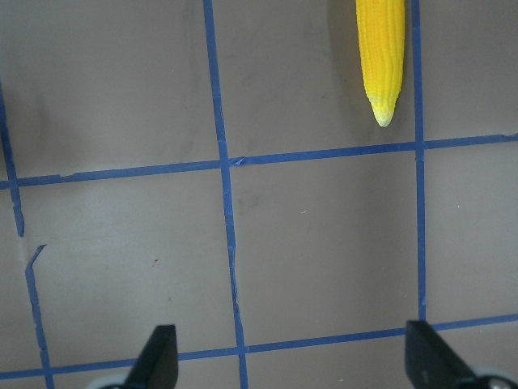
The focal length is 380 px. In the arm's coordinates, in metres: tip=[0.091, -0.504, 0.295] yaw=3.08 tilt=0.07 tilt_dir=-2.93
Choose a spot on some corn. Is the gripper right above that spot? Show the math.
Corn: pixel (380, 18)
Going straight down, the gripper lands at: (257, 222)
Offset right in the image: about 0.130 m
Offset up in the image: about 0.217 m
Image right, in the arm's axes = (cos(yaw), sin(yaw)) = (cos(3.08), sin(3.08)) = (-0.998, 0.062)
Image up, in the arm's axes = (-sin(yaw), cos(yaw)) = (-0.062, -0.998)
Move = offset right * image right + offset up * image up = 0.130 * (-0.998, 0.062) + 0.217 * (-0.062, -0.998) = (-0.143, -0.209) m
Target = tip + move = (0.091, -0.504) + (-0.143, -0.209) = (-0.052, -0.713) m
Length of the move = sqrt((-0.143)^2 + (-0.209)^2) = 0.253 m
Lined up (within 0.02 m)? 0.253 >= 0.02, so no
